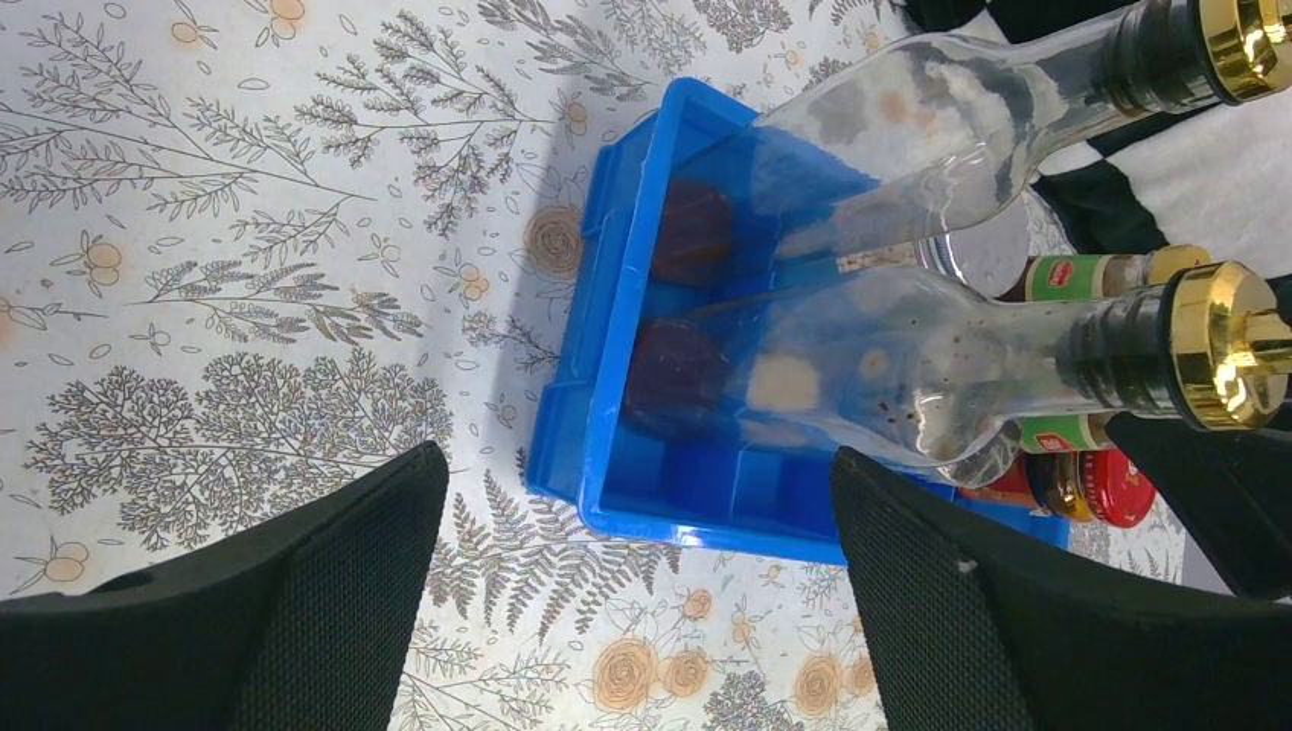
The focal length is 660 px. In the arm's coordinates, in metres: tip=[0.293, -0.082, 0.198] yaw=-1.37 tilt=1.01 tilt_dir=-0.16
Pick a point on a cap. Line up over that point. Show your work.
Cap: pixel (1236, 46)
Spot straight below the gripper: (451, 425)
Offset right in the image ~ 0.103 m
Offset up in the image ~ 0.087 m
Image right, in the arm's axes = (cos(yaw), sin(yaw)) = (cos(-1.37), sin(-1.37)) = (0.199, -0.980)
Image up, in the arm's axes = (-sin(yaw), cos(yaw)) = (0.980, 0.199)
Move = offset right * image right + offset up * image up = 0.103 * (0.199, -0.980) + 0.087 * (0.980, 0.199) = (0.106, -0.084) m
Goal = tip + move = (0.293, -0.082) + (0.106, -0.084) = (0.399, -0.166) m
Length of the move = sqrt(0.106**2 + (-0.084)**2) = 0.135 m
Lined up already (within 0.02 m)? 0.135 >= 0.02, so no
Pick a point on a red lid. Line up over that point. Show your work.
Red lid: pixel (1119, 488)
Spot straight below the gripper: (451, 425)
Offset right in the image ~ 0.315 m
Offset up in the image ~ -0.035 m
Image right, in the arm's axes = (cos(yaw), sin(yaw)) = (cos(-1.37), sin(-1.37)) = (0.199, -0.980)
Image up, in the arm's axes = (-sin(yaw), cos(yaw)) = (0.980, 0.199)
Move = offset right * image right + offset up * image up = 0.315 * (0.199, -0.980) + (-0.035) * (0.980, 0.199) = (0.028, -0.316) m
Goal = tip + move = (0.293, -0.082) + (0.028, -0.316) = (0.321, -0.398) m
Length of the move = sqrt(0.028**2 + (-0.316)**2) = 0.317 m
Lined up already (within 0.02 m)? 0.317 >= 0.02, so no
